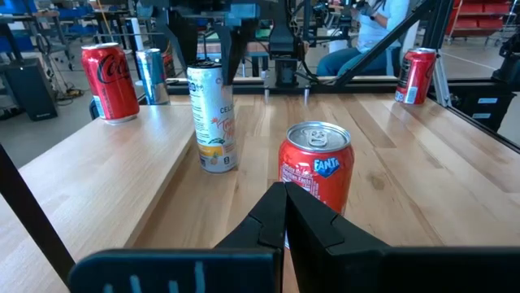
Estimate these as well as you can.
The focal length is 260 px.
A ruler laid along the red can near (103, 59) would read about 0.126m.
